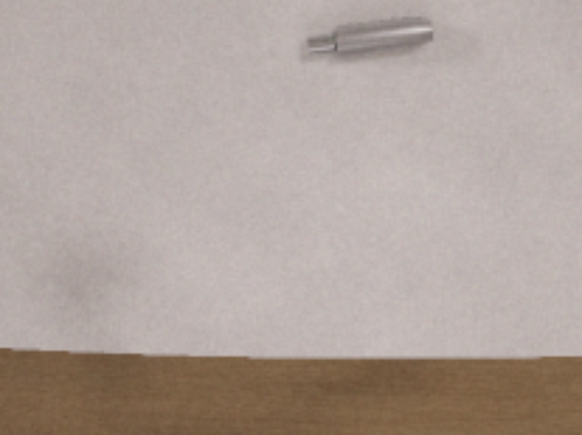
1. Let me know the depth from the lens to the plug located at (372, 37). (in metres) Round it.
0.29
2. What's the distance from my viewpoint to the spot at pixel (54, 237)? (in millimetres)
382
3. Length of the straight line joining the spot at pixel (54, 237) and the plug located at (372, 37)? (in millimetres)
208
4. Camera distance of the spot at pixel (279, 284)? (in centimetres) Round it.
38
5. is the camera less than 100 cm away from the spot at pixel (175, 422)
No.
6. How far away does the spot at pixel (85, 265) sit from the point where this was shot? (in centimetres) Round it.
39
